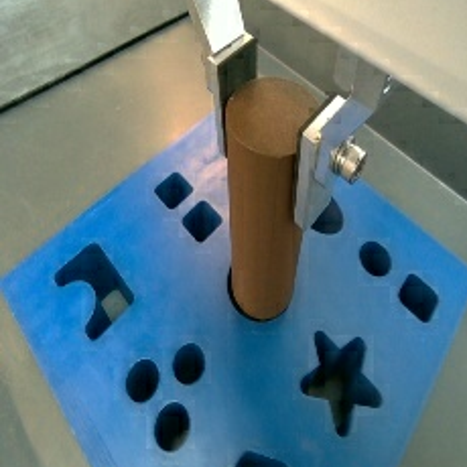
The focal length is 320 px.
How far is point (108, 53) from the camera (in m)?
0.413
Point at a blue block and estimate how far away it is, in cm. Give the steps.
Location: (141, 277)
Opposite edges: (35, 253), (419, 415)
Apparent span = sqrt((419 - 35)**2 + (415 - 253)**2) = 417 px
Actual span ~ 25.0 cm
Depth = focal length * actual span / apparent span = 320 * 25.0 / 417 = 19.2 cm
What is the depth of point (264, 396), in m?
0.176
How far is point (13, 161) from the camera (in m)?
0.322
